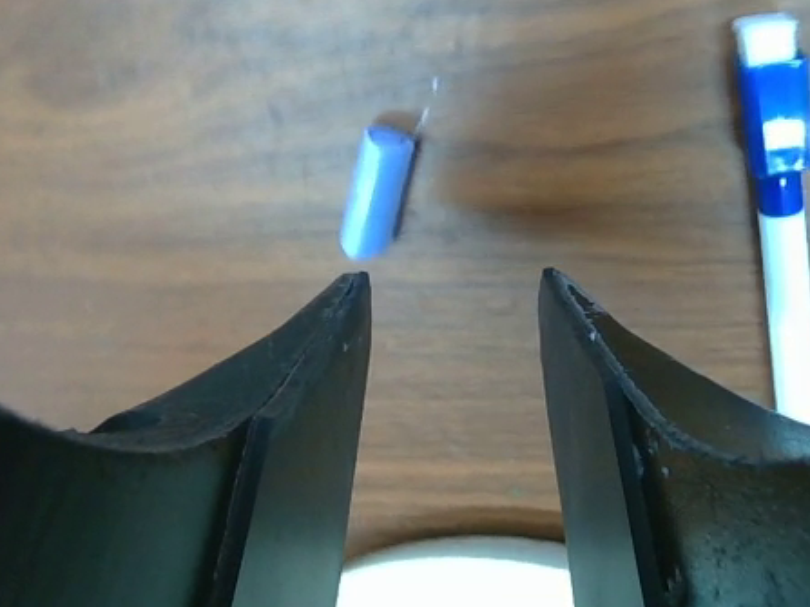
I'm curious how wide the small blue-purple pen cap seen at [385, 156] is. 12 millimeters.
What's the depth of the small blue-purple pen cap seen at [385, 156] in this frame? 163 millimeters.
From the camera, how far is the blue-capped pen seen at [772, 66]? 133 millimeters.
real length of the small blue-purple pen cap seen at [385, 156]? 34 millimeters.
